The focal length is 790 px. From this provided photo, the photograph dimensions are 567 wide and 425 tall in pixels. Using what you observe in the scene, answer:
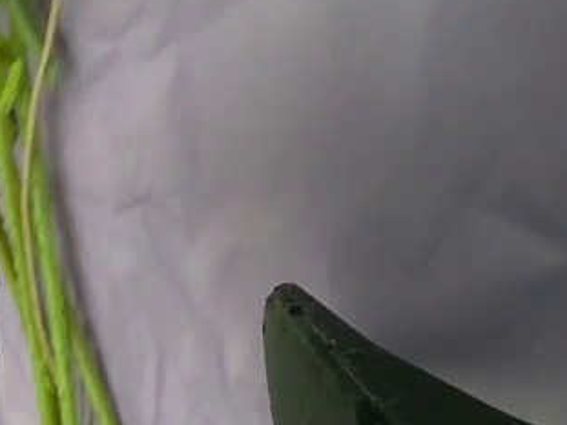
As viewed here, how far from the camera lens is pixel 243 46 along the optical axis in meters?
0.17

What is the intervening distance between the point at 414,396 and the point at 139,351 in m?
0.14

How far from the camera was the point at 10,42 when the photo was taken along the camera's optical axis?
20.0cm

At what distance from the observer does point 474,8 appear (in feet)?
0.45

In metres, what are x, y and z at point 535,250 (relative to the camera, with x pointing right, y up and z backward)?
(0.039, -0.006, -0.133)

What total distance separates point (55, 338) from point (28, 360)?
38 mm

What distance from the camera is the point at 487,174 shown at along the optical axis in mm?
137

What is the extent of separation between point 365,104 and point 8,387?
181 mm

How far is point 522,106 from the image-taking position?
0.13 m

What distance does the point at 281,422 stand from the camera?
134mm

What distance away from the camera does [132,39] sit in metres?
0.20

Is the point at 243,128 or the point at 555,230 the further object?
the point at 243,128

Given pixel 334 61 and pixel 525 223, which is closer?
pixel 525 223

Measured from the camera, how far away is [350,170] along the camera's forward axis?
6.29 inches

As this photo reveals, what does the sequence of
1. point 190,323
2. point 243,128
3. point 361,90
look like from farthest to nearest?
point 190,323
point 243,128
point 361,90

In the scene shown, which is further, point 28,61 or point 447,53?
point 28,61

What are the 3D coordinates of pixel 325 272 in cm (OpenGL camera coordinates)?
(0.8, -1.3, -16.9)

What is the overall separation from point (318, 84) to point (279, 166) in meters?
0.02

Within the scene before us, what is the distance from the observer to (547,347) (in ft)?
0.44

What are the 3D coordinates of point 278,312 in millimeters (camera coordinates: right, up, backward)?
(-2, -18, -140)

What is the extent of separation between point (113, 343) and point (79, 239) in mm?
32

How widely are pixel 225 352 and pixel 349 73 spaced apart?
77 millimetres

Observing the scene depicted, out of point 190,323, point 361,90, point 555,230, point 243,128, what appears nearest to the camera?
point 555,230
